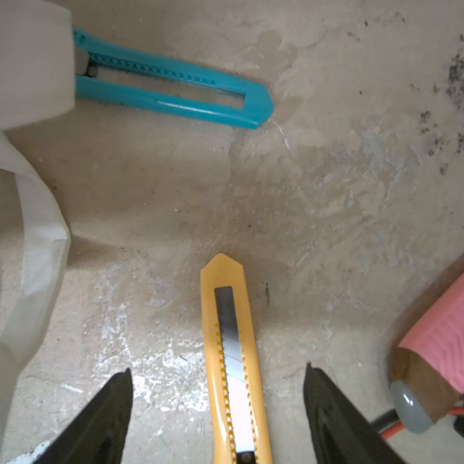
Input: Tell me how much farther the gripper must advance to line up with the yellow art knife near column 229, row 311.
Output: Still 0.046 m.
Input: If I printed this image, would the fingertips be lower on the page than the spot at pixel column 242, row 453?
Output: No.
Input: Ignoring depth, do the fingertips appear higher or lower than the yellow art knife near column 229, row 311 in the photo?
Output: In the photo, the fingertips appear lower than the yellow art knife near column 229, row 311.
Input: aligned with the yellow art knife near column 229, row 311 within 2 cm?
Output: yes
